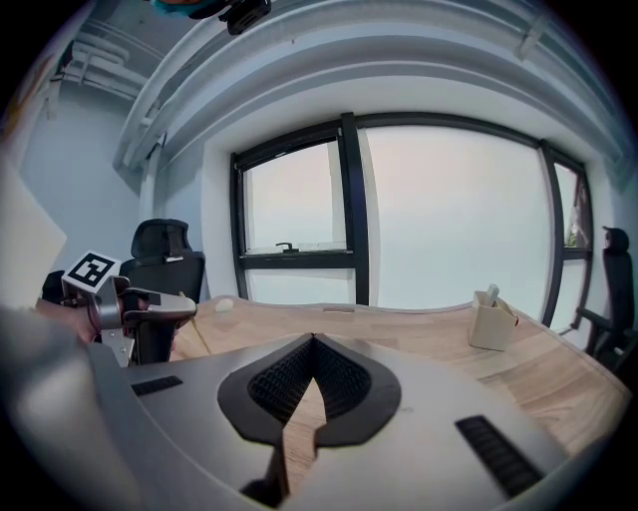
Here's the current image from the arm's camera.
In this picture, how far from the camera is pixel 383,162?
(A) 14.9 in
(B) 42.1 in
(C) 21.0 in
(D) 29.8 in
(D)

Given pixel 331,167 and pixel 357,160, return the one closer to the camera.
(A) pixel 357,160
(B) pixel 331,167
(A)

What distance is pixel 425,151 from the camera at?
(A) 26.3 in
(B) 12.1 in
(A)

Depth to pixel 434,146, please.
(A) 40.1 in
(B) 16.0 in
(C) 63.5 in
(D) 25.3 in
(D)

